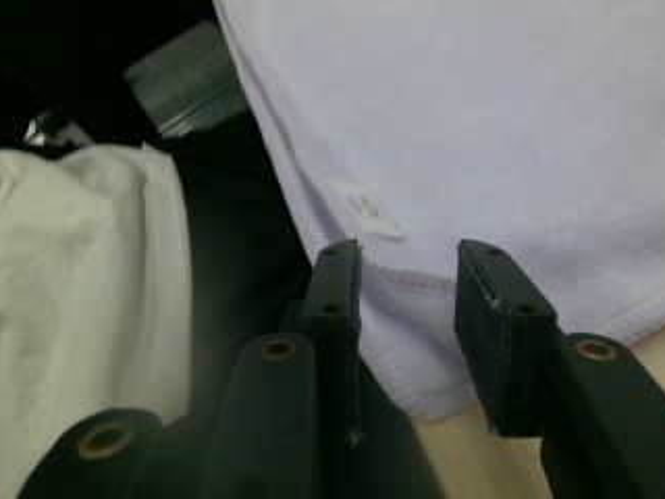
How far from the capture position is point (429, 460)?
13.8 cm

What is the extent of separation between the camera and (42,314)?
0.23 meters

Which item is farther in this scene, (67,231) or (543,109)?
(67,231)

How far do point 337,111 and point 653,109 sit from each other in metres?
0.13

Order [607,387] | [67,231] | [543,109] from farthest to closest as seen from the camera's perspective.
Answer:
[67,231], [543,109], [607,387]

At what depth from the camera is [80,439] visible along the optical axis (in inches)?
2.47

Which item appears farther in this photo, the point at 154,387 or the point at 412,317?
the point at 154,387

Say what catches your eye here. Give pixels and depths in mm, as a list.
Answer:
- towel (553,134): 173 mm
- small label (366,206): 183 mm
- person (42,302): 228 mm

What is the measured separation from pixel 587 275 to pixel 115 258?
0.22 metres

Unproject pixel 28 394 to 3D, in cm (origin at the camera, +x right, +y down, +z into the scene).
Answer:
(-13.4, 6.4, 21.0)

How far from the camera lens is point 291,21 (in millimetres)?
251

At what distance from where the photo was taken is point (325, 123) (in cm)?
21.7

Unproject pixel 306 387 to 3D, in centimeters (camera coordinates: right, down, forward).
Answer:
(-0.3, 1.9, 6.3)

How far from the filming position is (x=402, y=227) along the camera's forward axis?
17.8 cm

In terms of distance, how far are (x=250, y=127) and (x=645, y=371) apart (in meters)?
0.31

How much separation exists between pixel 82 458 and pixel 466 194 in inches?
5.98

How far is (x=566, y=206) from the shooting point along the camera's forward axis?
0.515 feet

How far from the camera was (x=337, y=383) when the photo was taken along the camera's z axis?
0.256 ft
